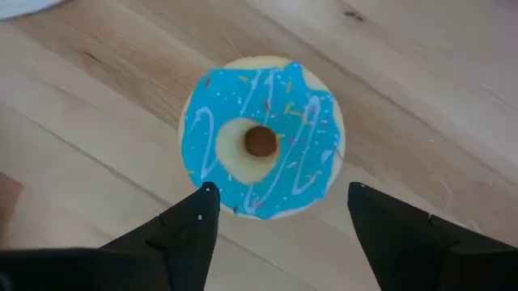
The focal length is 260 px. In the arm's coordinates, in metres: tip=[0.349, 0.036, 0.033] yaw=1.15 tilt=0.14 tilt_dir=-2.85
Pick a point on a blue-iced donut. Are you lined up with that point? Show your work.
Blue-iced donut: pixel (259, 141)
Spot straight below the gripper: (283, 178)
Gap right in the image ≈ -0.012 m
Gap up in the image ≈ 0.015 m
Image right, in the arm's axes = (cos(yaw), sin(yaw)) = (cos(1.15), sin(1.15)) = (0.408, 0.913)
Image up, in the arm's axes = (-sin(yaw), cos(yaw)) = (-0.913, 0.408)
Move = gap right * image right + gap up * image up = -0.012 * (0.408, 0.913) + 0.015 * (-0.913, 0.408) = (-0.019, -0.005) m
Target = tip + move = (0.349, 0.036) + (-0.019, -0.005) = (0.330, 0.031) m
Distance to move = sqrt((-0.019)^2 + (-0.005)^2) = 0.01965 m
Lined up (within 0.02 m)? 0.01965 < 0.02, so yes
